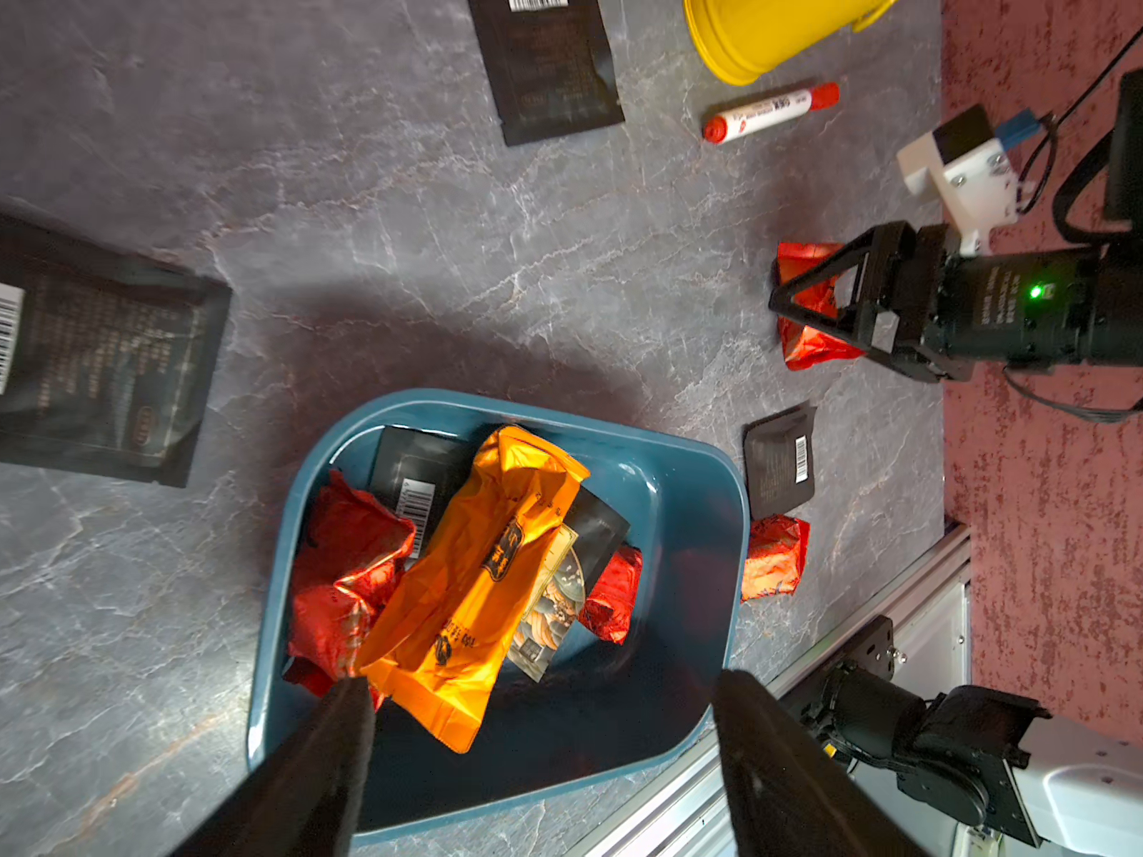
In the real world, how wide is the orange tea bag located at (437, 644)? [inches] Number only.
2.0

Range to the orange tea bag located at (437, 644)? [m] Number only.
0.189

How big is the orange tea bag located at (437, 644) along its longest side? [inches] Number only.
5.0

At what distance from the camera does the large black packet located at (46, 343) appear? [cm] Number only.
17.4

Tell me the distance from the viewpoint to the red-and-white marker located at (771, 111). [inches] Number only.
13.3

